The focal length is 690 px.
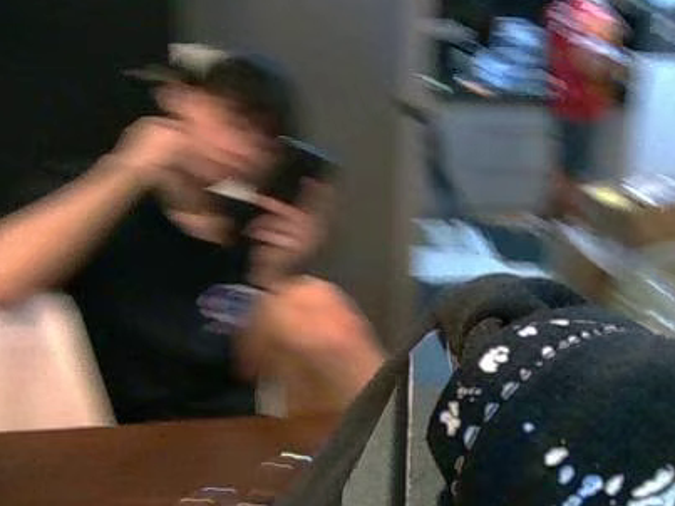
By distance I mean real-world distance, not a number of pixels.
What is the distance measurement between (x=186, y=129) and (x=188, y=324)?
0.888 ft

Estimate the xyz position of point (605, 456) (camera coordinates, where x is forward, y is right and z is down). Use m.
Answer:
(0.064, 0.026, 0.020)

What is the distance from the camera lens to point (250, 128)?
0.98 m

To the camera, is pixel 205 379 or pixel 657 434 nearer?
pixel 657 434

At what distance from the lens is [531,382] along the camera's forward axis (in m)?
0.07

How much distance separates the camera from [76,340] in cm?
85.9

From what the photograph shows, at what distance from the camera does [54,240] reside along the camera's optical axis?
2.742 ft

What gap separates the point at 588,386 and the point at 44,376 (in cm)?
84.7

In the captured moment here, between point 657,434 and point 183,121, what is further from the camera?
point 183,121

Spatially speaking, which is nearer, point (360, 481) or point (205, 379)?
point (360, 481)

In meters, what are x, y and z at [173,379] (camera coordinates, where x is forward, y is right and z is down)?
(0.957, -0.223, 0.175)

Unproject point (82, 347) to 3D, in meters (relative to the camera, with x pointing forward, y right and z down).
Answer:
(0.880, -0.315, 0.119)

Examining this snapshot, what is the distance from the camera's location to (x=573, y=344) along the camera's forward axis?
2.90 inches

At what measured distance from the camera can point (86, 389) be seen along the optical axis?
823 millimetres

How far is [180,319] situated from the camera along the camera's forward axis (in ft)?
3.17

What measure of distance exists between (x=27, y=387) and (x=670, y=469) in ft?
2.85

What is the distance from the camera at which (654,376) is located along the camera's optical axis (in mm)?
65

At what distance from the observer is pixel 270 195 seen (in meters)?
0.86

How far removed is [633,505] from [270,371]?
764 mm

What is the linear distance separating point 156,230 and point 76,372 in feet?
0.77
